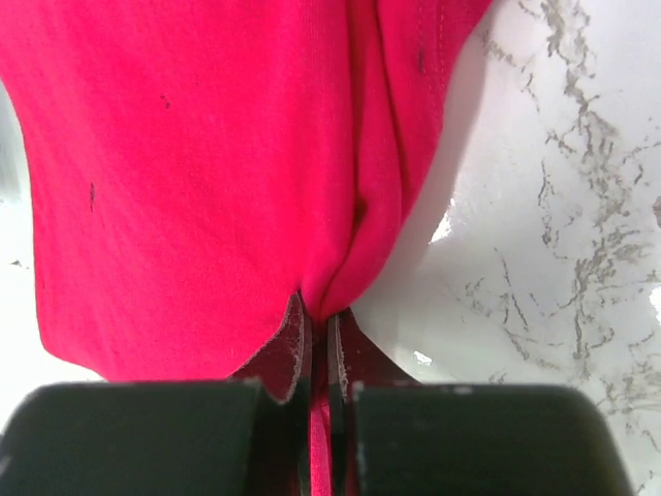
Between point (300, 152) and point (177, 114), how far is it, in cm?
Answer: 6.5 cm.
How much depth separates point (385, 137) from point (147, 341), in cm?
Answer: 8.6 cm.
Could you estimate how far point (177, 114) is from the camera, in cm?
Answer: 16.3 cm.
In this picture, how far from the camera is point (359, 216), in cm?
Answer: 12.7 cm.
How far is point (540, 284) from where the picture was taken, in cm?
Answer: 11.2 cm.
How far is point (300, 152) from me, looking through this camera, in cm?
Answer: 13.2 cm.
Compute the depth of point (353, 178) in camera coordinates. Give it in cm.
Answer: 12.4 cm.
